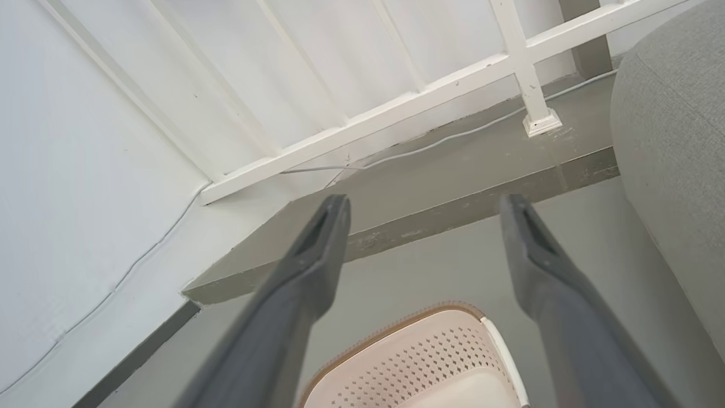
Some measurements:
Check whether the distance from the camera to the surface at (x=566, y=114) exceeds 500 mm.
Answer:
Yes.
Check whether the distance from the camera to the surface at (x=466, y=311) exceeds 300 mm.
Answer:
Yes.
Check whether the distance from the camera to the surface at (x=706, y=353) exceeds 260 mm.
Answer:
Yes.
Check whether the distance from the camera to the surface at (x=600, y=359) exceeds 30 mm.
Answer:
Yes.
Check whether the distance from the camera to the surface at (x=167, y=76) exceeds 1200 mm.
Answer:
No.
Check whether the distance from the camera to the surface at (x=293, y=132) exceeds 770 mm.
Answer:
Yes.
